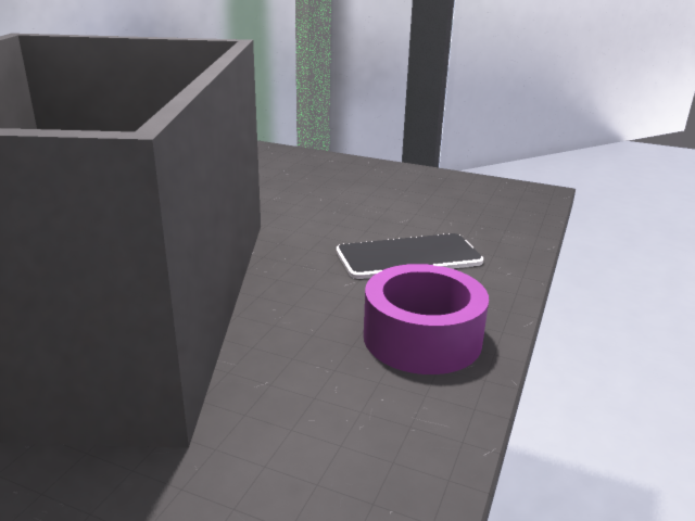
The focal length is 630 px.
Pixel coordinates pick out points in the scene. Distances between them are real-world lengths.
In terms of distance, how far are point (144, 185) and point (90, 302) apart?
0.088 metres

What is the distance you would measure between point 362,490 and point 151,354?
0.162m

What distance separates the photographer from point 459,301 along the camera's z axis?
57.1 centimetres

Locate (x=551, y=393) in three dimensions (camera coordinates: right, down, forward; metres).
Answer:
(0.631, 0.412, 1.956)

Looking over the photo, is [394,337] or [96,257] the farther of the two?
[394,337]

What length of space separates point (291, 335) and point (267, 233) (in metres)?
0.223

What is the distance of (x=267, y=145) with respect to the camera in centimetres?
108.0

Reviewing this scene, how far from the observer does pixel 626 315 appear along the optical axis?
238.2 centimetres

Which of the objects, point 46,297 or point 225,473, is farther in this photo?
point 225,473

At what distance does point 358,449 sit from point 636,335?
209.0cm

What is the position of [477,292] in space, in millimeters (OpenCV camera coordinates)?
(113, 28, 548)

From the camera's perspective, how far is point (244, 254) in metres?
0.661

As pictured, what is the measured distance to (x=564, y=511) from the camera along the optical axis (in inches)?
60.96

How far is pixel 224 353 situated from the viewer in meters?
0.541

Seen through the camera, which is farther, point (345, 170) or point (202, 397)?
point (345, 170)

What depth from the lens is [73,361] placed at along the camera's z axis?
1.336 ft

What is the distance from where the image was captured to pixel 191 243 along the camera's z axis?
0.432 m
